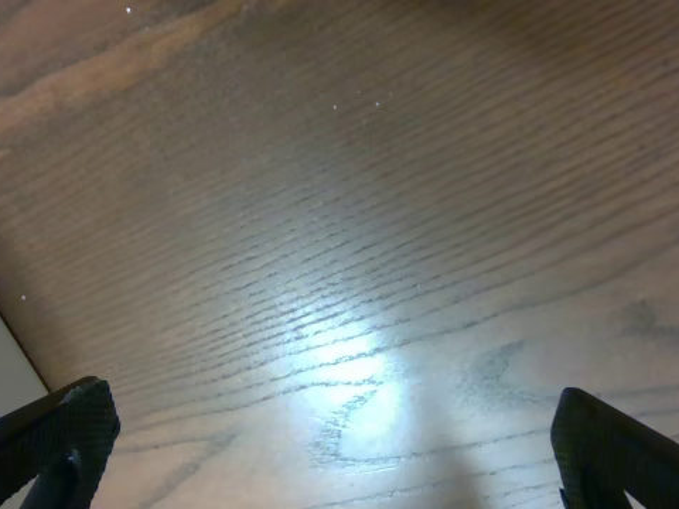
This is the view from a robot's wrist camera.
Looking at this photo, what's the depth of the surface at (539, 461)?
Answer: 9.7 inches
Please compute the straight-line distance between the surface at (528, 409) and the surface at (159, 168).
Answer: 8.5 inches
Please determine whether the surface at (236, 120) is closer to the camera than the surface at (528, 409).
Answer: yes
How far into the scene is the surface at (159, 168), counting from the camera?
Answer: 8.2 inches
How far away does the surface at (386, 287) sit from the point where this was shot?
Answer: 8.7 inches
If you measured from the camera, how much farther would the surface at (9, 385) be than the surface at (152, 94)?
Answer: 1.3 inches
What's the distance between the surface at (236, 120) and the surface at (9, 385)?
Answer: 7.1 inches
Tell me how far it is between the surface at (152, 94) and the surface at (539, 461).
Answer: 10.5 inches
